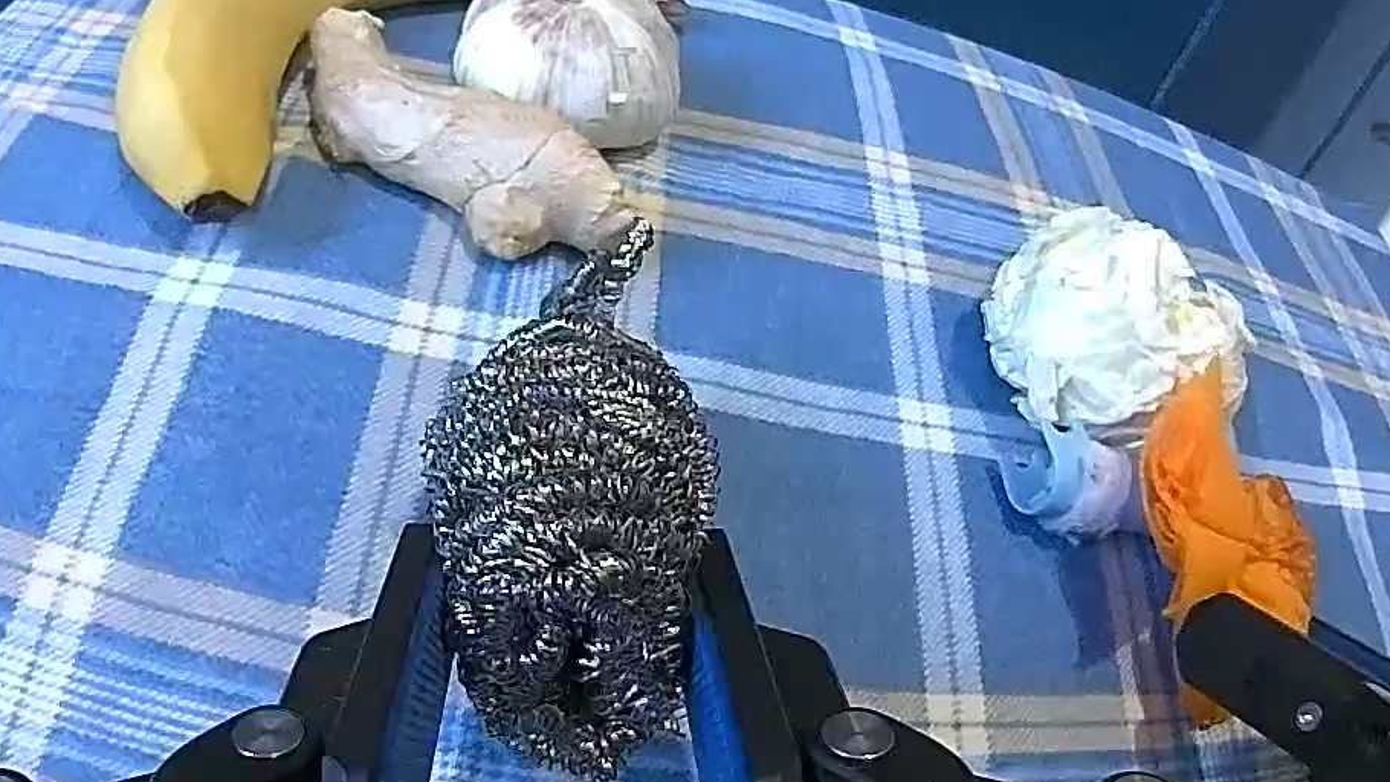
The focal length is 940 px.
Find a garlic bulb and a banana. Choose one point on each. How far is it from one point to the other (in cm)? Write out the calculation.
Garlic bulb: at (573, 46), depth ≈ 20.6 cm
Banana: at (245, 16), depth ≈ 19.4 cm
Gap across the image ≈ 7.3 cm
Depth gap = 20.6 − 19.4 = 1.2 cm
Distance = √(gap across the image² + depth gap²) = √(7.3² + 1.2²) = 7.4 cm
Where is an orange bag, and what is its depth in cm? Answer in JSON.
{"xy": [1215, 504], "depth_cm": 14.3}
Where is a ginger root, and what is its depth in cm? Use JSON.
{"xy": [443, 145], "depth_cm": 19.3}
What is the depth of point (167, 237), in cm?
18.2
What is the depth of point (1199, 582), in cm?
13.9
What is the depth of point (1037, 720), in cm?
14.7
